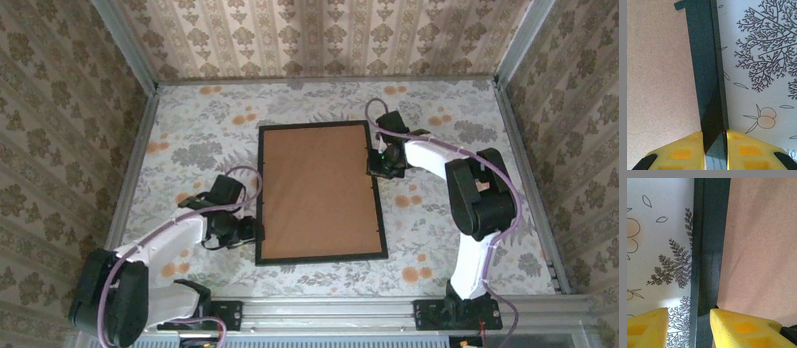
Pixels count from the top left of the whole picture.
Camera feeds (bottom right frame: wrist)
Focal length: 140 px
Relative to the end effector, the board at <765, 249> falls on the right.
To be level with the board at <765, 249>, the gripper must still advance 1.4 inches.
